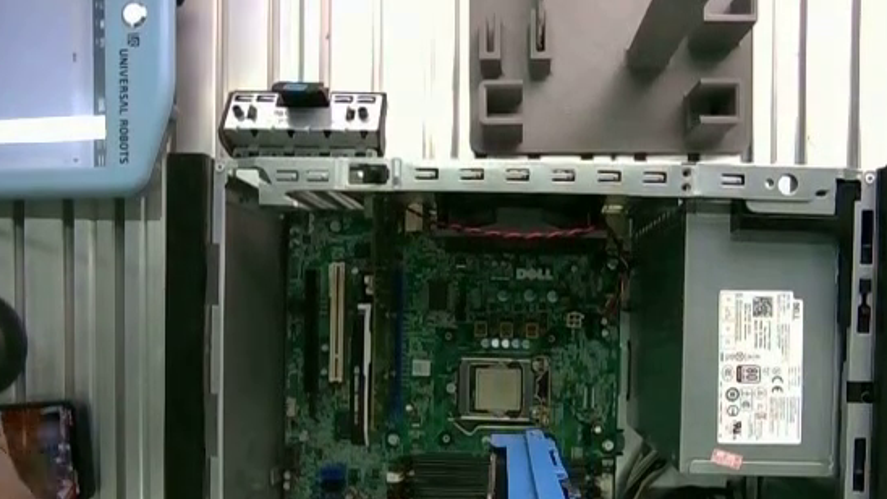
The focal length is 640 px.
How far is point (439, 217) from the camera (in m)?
0.335
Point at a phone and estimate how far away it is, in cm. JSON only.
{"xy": [34, 452], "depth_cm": 47.8}
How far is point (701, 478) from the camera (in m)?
0.472
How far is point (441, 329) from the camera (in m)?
0.466
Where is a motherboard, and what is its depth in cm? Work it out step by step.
Position in the image: (441, 336)
Endpoints: (287, 379), (618, 383)
Apparent size = √((618 − 287)² + (383 − 379)²) = 331 px
Physical size ≈ 24.3 cm
Depth = focal length × physical size ÷ apparent size = 640 × 24.3 ÷ 331 = 47.0 cm
